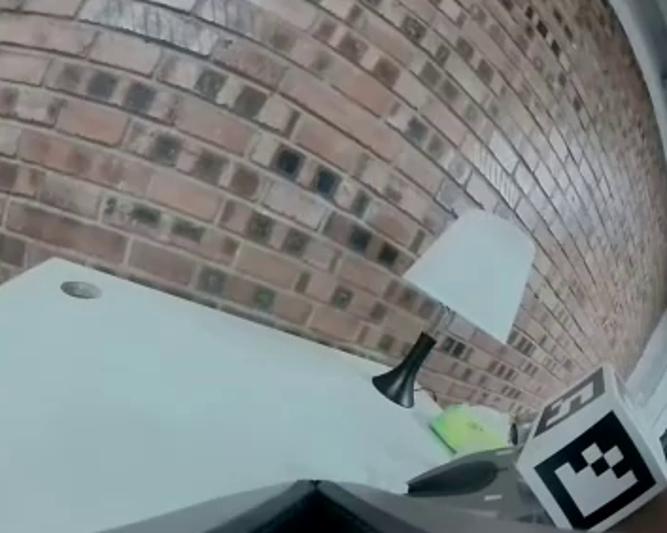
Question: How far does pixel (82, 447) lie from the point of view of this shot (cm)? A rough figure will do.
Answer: 13 cm

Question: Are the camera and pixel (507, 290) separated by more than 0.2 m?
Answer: yes

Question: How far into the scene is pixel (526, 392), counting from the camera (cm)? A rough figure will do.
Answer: 103 cm

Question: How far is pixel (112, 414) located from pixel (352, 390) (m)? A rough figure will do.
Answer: 0.36 m

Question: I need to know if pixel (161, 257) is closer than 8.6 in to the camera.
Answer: no

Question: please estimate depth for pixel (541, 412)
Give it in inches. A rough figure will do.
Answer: 6 in

